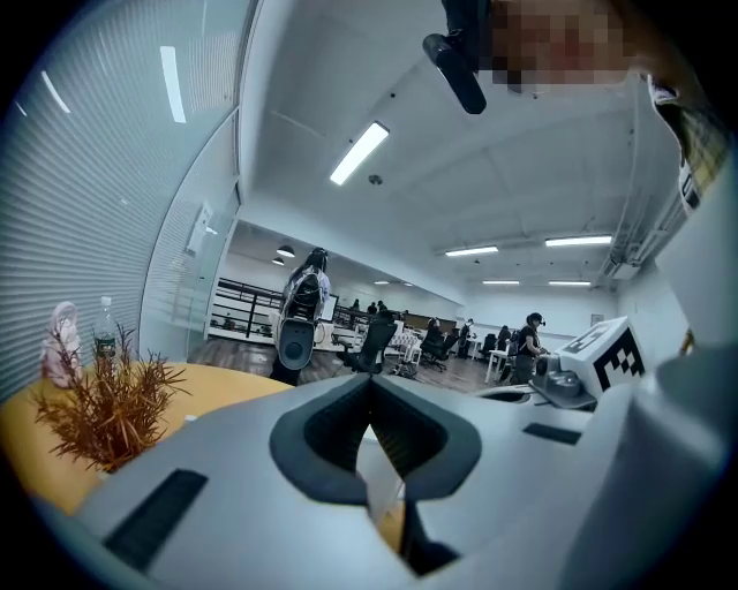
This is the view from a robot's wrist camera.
Checking: how far is the surface at (431, 204) from the surface at (310, 152) in m? No need to be exact.
Answer:
approx 2.7 m
How far is the surface at (499, 167) from where the picture was taken in m? No need to be exact.
Answer:
Maybe 2.1 m.
Please give distance of the surface at (429, 289) from the surface at (263, 222). Use m. No need to be exact.
Answer:
Roughly 5.1 m.
Work out how far the surface at (216, 259) is from the camera's viewpoint. Use m. No need to be exact.
Answer:
I'd say 2.1 m.
Compute the depth of the surface at (263, 222) in camera coordinates. Use m. No need to be exact.
Answer:
Somewhere near 2.8 m.
Estimate the distance between the camera and the surface at (431, 204). Use m. No need to be exact.
Answer:
Maybe 3.6 m.
Are the camera and the surface at (429, 289) less than 10 m apart?
Answer:
Yes
Please report the distance between the lens and the surface at (310, 152). Use m. No need to be exact.
Answer:
That's 2.6 m.
